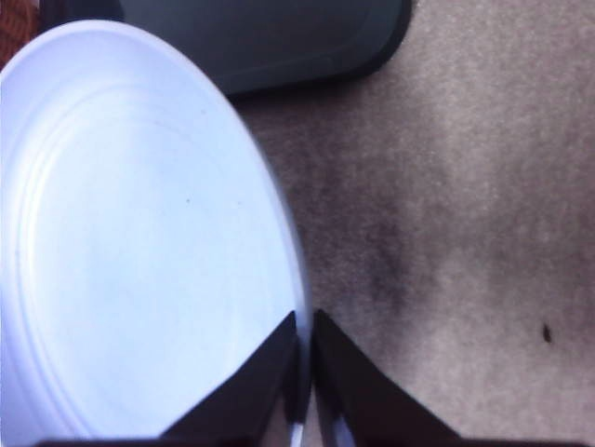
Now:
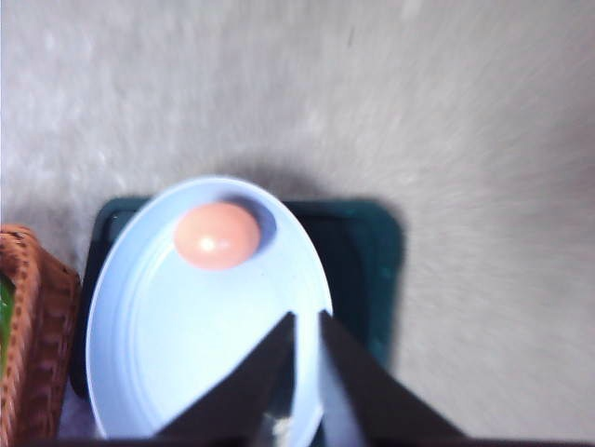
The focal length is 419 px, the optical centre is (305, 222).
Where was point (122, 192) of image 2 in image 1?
out of view
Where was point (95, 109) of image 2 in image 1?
out of view
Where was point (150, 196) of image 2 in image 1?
out of view
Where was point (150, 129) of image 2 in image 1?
out of view
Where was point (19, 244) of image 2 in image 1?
out of view
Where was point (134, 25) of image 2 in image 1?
out of view
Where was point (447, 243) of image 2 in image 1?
out of view
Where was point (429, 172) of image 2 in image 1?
out of view
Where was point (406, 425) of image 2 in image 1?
on the gripper
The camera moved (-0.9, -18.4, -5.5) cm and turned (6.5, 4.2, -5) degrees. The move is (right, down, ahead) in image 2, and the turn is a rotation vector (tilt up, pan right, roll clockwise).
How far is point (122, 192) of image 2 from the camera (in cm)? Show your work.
Same point in image 1: out of view, so can't triangulate
Depth by eye ≈ 36.3 cm
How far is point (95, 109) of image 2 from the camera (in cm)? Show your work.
Same point in image 1: out of view, so can't triangulate
Depth by eye ≈ 40.2 cm
